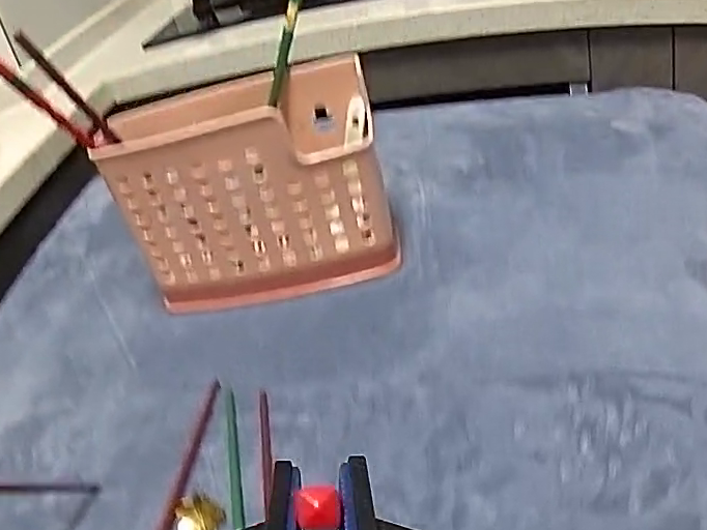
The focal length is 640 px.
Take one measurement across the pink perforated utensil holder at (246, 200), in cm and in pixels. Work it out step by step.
Real span ≈ 16.1 cm
Edge pixels: (219, 84), (270, 300)
Apparent span = sqrt((270 - 219)^2 + (300 - 84)^2) = 222 px
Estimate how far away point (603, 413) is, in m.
0.330
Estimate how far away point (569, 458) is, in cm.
31.7
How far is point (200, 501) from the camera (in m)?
0.346
